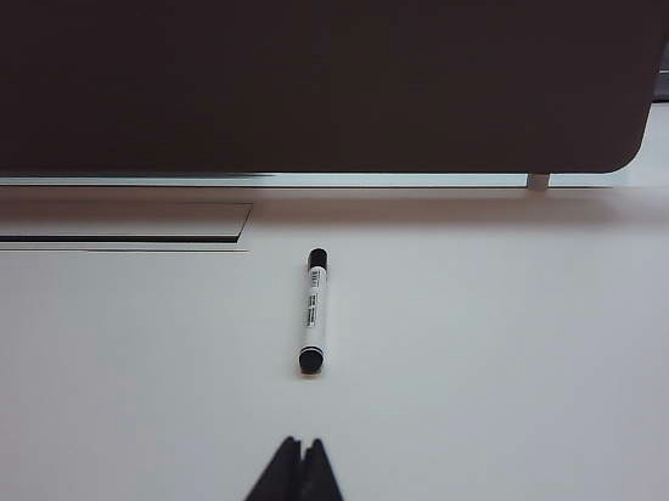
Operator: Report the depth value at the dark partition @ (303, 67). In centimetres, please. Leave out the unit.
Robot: 55.0
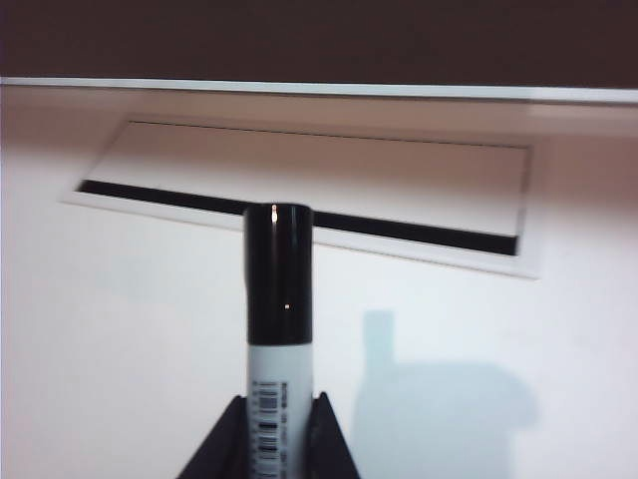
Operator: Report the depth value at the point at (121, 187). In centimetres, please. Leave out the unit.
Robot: 40.1
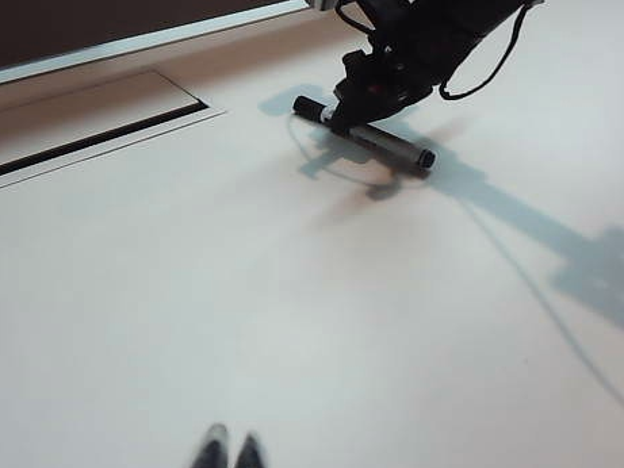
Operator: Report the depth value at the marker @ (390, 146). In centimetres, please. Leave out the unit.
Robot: 52.0
